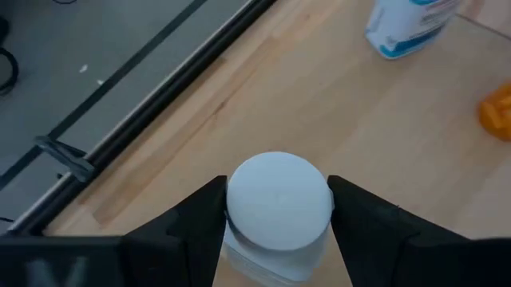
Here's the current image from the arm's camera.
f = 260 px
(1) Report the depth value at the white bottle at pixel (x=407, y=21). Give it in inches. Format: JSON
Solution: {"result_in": 6.4}
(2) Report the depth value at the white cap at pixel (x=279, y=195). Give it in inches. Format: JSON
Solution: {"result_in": 3.6}
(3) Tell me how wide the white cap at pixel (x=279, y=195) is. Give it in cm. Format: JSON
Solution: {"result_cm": 3.6}
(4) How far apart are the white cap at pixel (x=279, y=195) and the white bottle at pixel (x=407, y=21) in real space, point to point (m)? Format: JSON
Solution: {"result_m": 0.149}
